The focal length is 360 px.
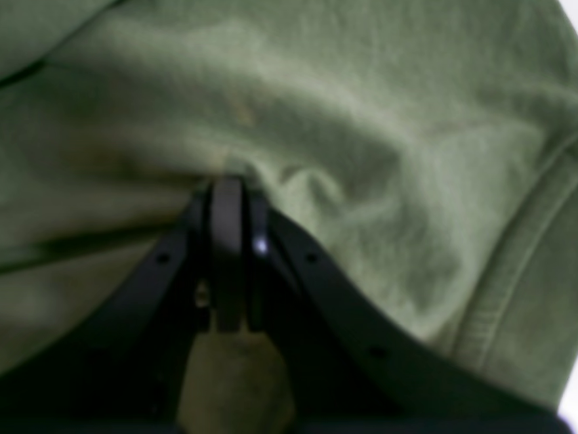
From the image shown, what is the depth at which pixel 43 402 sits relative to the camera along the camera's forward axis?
44mm

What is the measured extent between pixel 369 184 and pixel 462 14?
68mm

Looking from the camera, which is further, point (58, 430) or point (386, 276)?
point (386, 276)

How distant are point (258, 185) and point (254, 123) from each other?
0.069 ft

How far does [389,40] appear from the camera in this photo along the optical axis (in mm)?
129

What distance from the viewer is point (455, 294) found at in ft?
0.396

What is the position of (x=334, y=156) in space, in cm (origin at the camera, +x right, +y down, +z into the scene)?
(1.4, -2.0, 12.2)

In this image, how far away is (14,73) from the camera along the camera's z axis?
0.115 m

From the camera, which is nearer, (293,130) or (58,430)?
(58,430)

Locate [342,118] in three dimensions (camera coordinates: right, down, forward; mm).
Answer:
(16, -32, 120)

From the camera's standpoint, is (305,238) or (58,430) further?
(305,238)

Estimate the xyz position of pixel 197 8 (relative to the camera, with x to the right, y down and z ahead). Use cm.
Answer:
(-3.3, -7.4, 12.5)

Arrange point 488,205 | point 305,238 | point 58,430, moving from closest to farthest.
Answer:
point 58,430 → point 305,238 → point 488,205

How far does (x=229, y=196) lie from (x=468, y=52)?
9.6 cm

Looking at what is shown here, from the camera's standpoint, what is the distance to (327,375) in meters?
0.068

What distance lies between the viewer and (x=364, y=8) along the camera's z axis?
13.2 cm

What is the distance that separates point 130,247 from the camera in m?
0.116

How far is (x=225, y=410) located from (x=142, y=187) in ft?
0.254

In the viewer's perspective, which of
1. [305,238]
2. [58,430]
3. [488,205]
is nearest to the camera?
[58,430]

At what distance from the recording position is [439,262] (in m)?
0.119

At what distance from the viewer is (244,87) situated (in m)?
0.117

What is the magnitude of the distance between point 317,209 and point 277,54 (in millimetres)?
55

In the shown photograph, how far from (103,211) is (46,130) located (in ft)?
0.123
